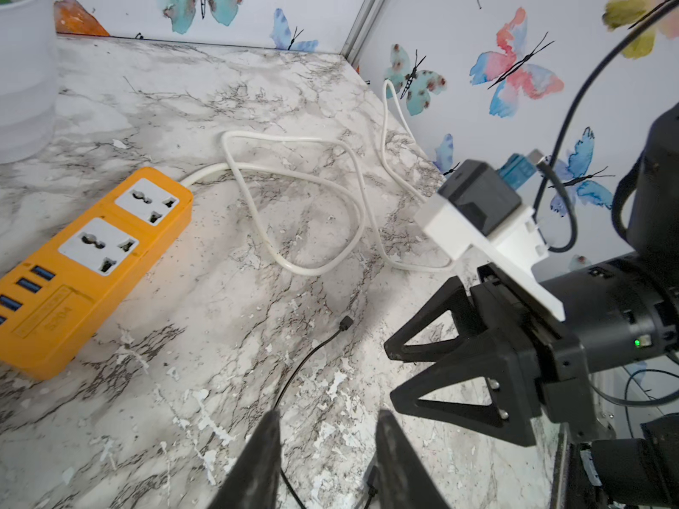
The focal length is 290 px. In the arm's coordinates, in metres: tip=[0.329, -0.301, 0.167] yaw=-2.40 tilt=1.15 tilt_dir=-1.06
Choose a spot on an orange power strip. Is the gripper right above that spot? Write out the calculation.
Orange power strip: at (30, 322)
Spot straight below the gripper: (226, 453)
Error right in the picture: about -0.130 m
Error up in the picture: about 0.054 m
Picture right, in the arm's axes = (cos(yaw), sin(yaw)) = (cos(-2.40), sin(-2.40)) = (-0.737, -0.675)
Picture up, in the arm's axes = (-sin(yaw), cos(yaw)) = (0.675, -0.737)
Move = error right * picture right + error up * picture up = -0.130 * (-0.737, -0.675) + 0.054 * (0.675, -0.737) = (0.132, 0.048) m
Target = tip + move = (0.329, -0.301) + (0.132, 0.048) = (0.461, -0.253) m
Distance to move = sqrt(0.132^2 + 0.048^2) = 0.140 m
Lined up (within 0.02 m)? 0.140 >= 0.02, so no
